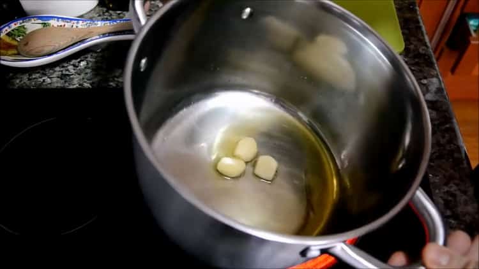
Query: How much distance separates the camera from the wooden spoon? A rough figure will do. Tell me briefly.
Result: It's roughly 41 inches from the lens.
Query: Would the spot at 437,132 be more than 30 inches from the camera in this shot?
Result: Yes
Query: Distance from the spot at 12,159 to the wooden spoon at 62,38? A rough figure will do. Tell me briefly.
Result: That's roughly 8 inches.
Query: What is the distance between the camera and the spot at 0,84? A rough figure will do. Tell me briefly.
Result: About 40 inches from the camera.
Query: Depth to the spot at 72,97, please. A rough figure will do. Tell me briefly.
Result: It's about 41 inches away.
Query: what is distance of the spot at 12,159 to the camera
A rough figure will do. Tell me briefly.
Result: It's 37 inches away.
